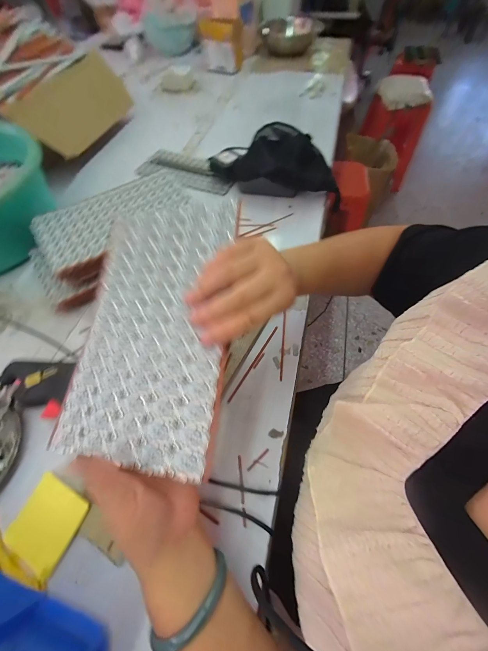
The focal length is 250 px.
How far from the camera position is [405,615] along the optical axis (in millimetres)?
138

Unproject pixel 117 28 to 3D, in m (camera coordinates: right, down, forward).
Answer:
(-0.586, -1.374, 1.164)

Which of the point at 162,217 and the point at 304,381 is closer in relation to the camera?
the point at 162,217

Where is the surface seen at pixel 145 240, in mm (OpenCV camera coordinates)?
(-107, -92, 274)

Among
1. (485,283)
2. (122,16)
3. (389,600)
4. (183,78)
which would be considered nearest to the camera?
(389,600)

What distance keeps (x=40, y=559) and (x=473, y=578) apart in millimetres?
384

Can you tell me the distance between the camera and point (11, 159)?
52.4 cm

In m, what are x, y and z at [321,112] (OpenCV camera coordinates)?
(0.281, -0.775, 0.916)

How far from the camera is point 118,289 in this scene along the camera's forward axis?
270 mm

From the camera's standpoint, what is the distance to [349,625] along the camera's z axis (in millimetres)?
151

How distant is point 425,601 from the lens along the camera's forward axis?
136 millimetres

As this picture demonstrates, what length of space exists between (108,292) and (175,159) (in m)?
0.555

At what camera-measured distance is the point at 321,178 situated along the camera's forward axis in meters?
0.553

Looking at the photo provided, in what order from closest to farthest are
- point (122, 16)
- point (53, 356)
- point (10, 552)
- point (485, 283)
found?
point (485, 283), point (10, 552), point (53, 356), point (122, 16)

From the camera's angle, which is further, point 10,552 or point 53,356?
point 53,356

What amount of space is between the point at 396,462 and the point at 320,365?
104.6cm

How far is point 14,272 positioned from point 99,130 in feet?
1.662

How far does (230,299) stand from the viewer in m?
0.205

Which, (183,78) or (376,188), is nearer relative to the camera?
(183,78)

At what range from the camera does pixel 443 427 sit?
17.3 centimetres

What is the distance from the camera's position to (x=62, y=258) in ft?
1.243

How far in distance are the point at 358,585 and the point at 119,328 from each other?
27.2 centimetres

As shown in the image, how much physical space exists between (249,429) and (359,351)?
1.058 m
